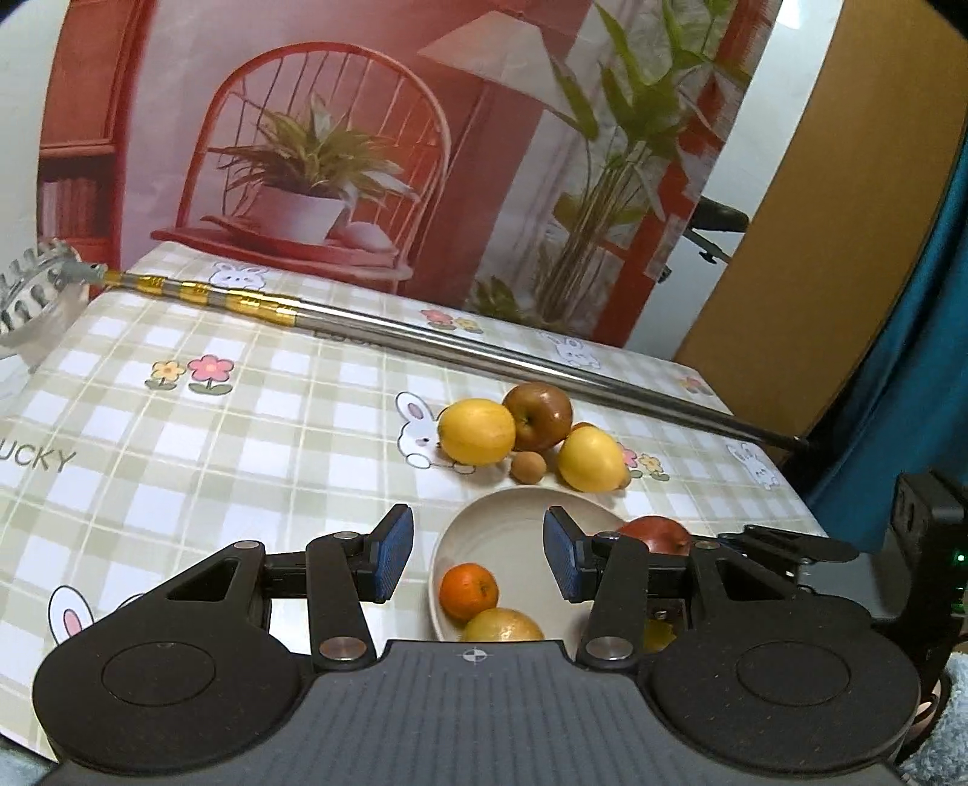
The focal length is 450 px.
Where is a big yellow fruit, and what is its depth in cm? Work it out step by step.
Pixel: (475, 429)
Edge pixels: (438, 432), (515, 432)
Apparent size = 515 - 438 = 77 px
Real size ~ 6.1 cm
Distance from the camera = focal length * real size / apparent size = 450 * 6.1 / 77 = 35.6 cm
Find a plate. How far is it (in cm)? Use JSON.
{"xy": [495, 533], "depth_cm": 31.1}
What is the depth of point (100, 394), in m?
0.264
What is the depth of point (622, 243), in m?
0.812
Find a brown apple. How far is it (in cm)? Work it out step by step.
Pixel: (539, 407)
Edge pixels: (531, 382), (548, 449)
Apparent size = sqrt((548 - 531)**2 + (449 - 382)**2) = 69 px
Real size ~ 5.9 cm
Distance from the camera = focal length * real size / apparent size = 450 * 5.9 / 69 = 38.5 cm
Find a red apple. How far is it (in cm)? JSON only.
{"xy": [660, 533], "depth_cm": 23.0}
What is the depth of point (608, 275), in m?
0.850
